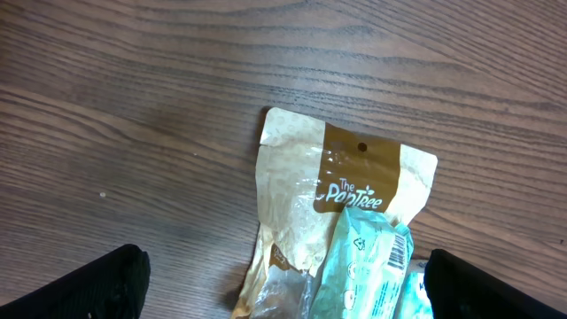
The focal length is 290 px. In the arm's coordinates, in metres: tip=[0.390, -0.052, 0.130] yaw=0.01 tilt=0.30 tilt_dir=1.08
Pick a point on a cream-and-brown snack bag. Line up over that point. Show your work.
Cream-and-brown snack bag: at (330, 168)
Going straight down, the gripper lands at: (260, 180)
Offset right in the picture ≈ 0.048 m
Offset up in the picture ≈ 0.009 m
Picture right, in the arm's axes = (cos(yaw), sin(yaw)) = (cos(0.01), sin(0.01)) = (1.000, 0.010)
Picture up, in the arm's axes = (-sin(yaw), cos(yaw)) = (-0.010, 1.000)
Move = offset right × picture right + offset up × picture up = 0.048 × (1.000, 0.010) + 0.009 × (-0.010, 1.000) = (0.048, 0.009) m
Target = tip + move = (0.390, -0.052) + (0.048, 0.009) = (0.438, -0.043) m
Distance to move = √(0.048² + 0.009²) = 0.049 m
Lined up already (within 0.02 m)? 0.049 ≥ 0.02, so no
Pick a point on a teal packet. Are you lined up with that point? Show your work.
Teal packet: at (370, 251)
Going straight down, the gripper lands at: (260, 180)
Offset right in the picture ≈ 0.076 m
Offset up in the picture ≈ -0.049 m
Picture right, in the arm's axes = (cos(yaw), sin(yaw)) = (cos(0.01), sin(0.01)) = (1.000, 0.010)
Picture up, in the arm's axes = (-sin(yaw), cos(yaw)) = (-0.010, 1.000)
Move = offset right × picture right + offset up × picture up = 0.076 × (1.000, 0.010) + (-0.049) × (-0.010, 1.000) = (0.076, -0.048) m
Target = tip + move = (0.390, -0.052) + (0.076, -0.048) = (0.466, -0.100) m
Distance to move = √(0.076² + (-0.048)²) = 0.090 m
Lined up (within 0.02 m)? 0.090 ≥ 0.02, so no
